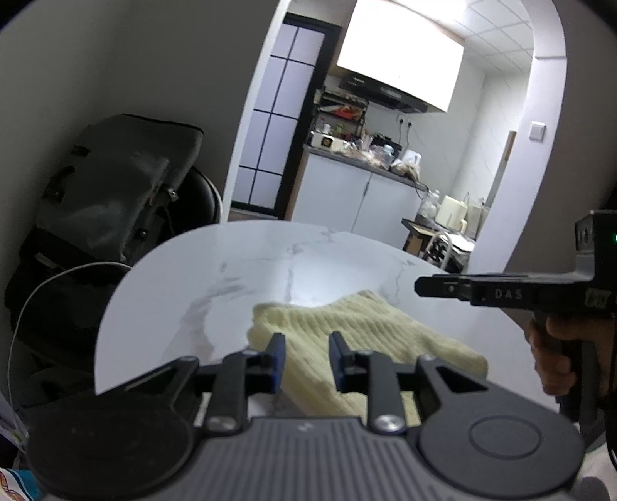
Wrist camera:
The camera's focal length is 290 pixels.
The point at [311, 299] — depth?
Somewhere near 29.6 centimeters.
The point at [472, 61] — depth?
Somewhere near 188.8 centimeters.
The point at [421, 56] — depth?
Somewhere near 164.3 centimeters.
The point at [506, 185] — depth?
Somewhere near 106.6 centimeters.
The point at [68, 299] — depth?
Somewhere near 40.4 centimeters.
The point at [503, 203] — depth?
Somewhere near 108.1 centimeters.
